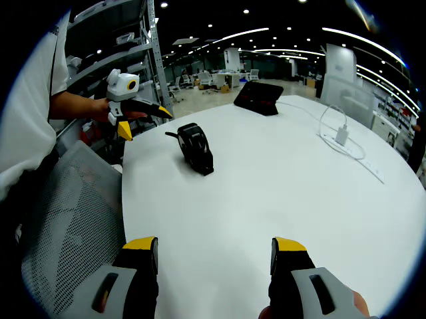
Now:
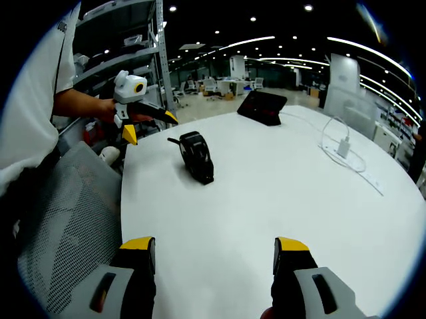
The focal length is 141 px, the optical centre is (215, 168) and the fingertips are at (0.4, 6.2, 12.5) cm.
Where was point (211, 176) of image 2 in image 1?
[210, 167]
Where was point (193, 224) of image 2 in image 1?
[194, 217]
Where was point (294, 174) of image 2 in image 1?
[293, 162]
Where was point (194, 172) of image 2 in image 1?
[194, 164]
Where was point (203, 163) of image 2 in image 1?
[202, 154]
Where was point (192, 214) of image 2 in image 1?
[193, 207]
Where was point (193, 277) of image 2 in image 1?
[197, 272]
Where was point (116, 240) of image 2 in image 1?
[119, 238]
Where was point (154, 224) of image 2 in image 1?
[156, 220]
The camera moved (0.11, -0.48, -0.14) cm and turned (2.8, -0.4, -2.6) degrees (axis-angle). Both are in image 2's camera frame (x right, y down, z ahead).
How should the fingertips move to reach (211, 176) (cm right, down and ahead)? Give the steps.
Match in image 1: (210, 167)
Lens distortion: small
Without the rotation = (210, 167) rotated by (-2.8, 0.4, 2.6) degrees = (211, 174)
Parallax in y = 174 - 176 = -2 px, too small to triangulate
Depth: about 27.9 cm
Right of the camera = (x - centre x) * depth / focal length = (211 - 215) * 27.9 / 141 = -0.8 cm
Down from the camera = (y - centre y) * depth / focal length = (176 - 168) * 27.9 / 141 = 1.6 cm
Offset = (right, down, depth) - fingertips = (-0.8, 1.6, 27.9) - (0.4, 6.2, 12.5) = (-1.2, -4.6, 15.4) cm
Would the fingertips close on that exact spot? no
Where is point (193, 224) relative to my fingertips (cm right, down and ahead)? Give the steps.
Match in image 1: (194, 217)
Lens distortion: small
Without the rotation = (194, 217) rotated by (-2.8, 0.4, 2.6) degrees = (192, 224)
Parallax in x = 192 - 193 = -1 px, too small to triangulate
Depth: about 20.8 cm
Right of the camera: about -3.4 cm
Down from the camera: about 8.8 cm
Offset = (right, down, depth) - fingertips = (-3.4, 8.8, 20.8) - (0.4, 6.2, 12.5) = (-3.8, 2.6, 8.3) cm
Would the fingertips close on that exact spot? no
